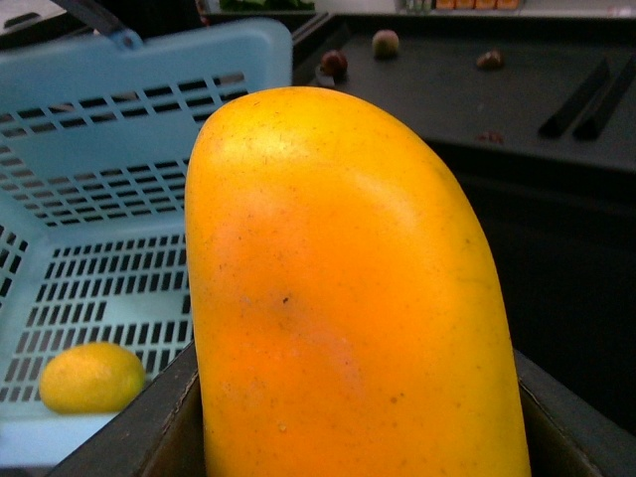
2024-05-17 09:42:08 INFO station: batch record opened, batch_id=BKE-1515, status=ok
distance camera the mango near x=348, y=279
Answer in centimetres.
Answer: 6.2
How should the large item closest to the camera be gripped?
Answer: Gently, to avoid bruising it.
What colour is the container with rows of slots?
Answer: The container is light blue.
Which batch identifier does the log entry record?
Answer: The log entry records the batch identifier BKE-1515.
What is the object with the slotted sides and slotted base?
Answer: It is a plastic basket or crate.
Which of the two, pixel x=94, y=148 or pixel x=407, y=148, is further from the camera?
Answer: pixel x=94, y=148
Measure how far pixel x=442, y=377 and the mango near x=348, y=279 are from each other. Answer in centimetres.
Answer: 2.1
